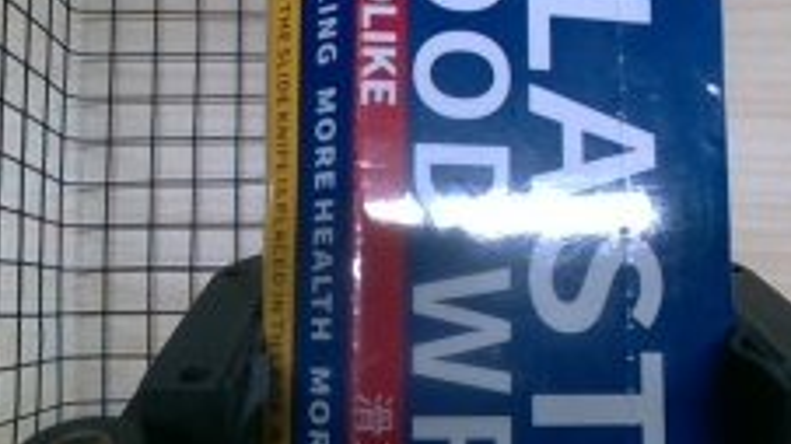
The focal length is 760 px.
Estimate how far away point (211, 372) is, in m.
0.07
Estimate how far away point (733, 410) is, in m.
0.08
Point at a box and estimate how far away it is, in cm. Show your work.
Pixel: (498, 302)
Endpoints: (267, 258), (729, 258)
Apparent size = 729 - 267 = 462 px
Real size: about 5.1 cm
Depth = focal length * real size / apparent size = 760 * 5.1 / 462 = 8.4 cm
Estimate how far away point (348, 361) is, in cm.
7.8
